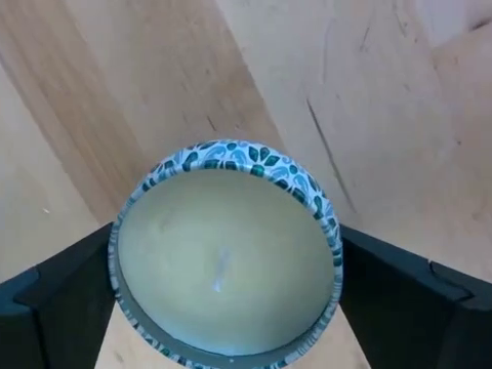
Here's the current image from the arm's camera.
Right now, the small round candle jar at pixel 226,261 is 1.8 centimeters from the gripper tips.
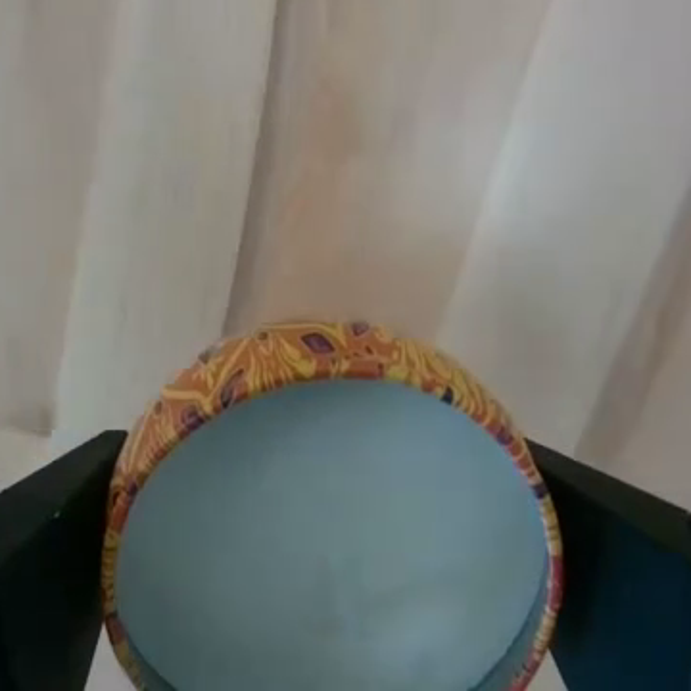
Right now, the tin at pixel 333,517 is 2.5 centimeters from the gripper tips.
